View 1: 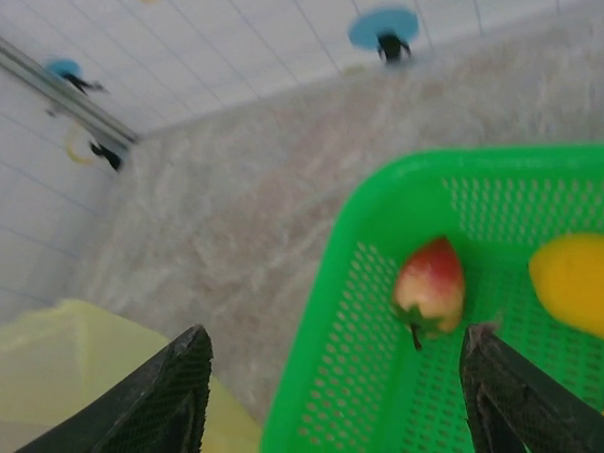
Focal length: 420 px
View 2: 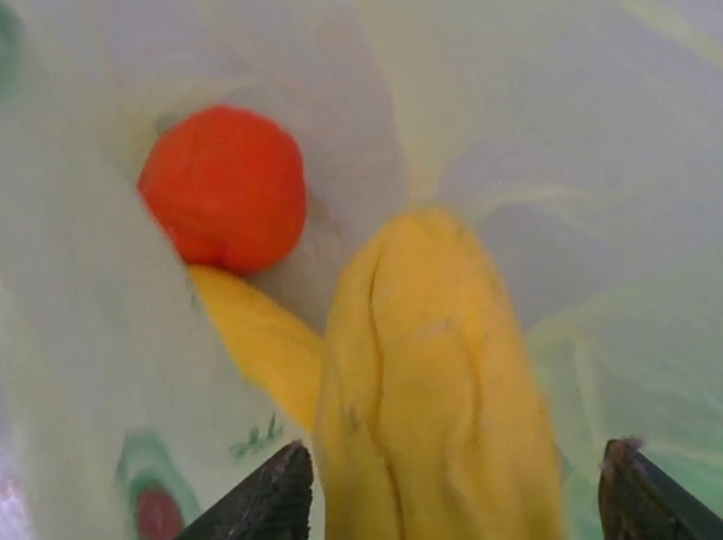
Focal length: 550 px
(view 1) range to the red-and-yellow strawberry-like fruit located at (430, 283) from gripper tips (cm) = 20
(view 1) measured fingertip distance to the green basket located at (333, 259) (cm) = 20
